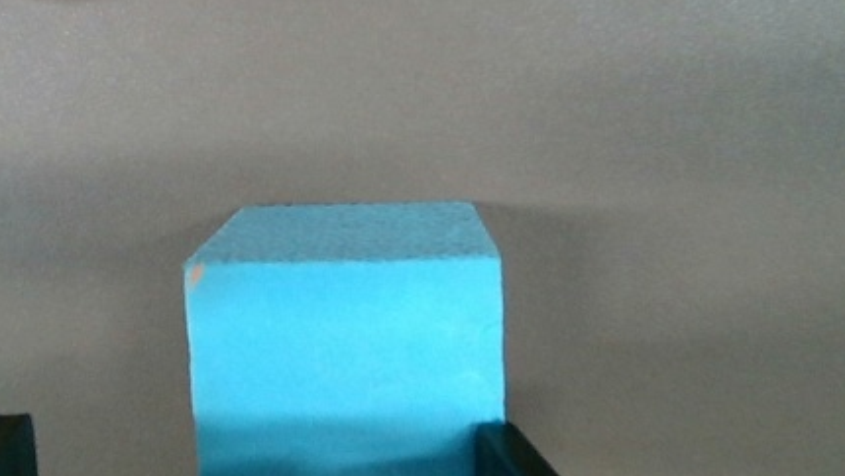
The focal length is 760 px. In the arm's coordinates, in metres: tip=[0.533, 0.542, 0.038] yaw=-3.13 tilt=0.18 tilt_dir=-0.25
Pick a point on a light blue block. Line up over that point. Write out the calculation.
Light blue block: at (342, 384)
Going straight down, the gripper lands at: (261, 421)
Error right in the image ≈ 0.021 m
Error up in the image ≈ 0.018 m
Image right, in the arm's axes = (cos(yaw), sin(yaw)) = (cos(-3.13), sin(-3.13)) = (-1.000, -0.012)
Image up, in the arm's axes = (-sin(yaw), cos(yaw)) = (0.012, -1.000)
Move = error right × image right + error up × image up = 0.021 × (-1.000, -0.012) + 0.018 × (0.012, -1.000) = (-0.021, -0.018) m
Target = tip + move = (0.533, 0.542) + (-0.021, -0.018) = (0.512, 0.524) m
Length of the move = √((-0.021)² + (-0.018)²) = 0.028 m
Lined up already (within 0.02 m)? 0.028 ≥ 0.02, so no
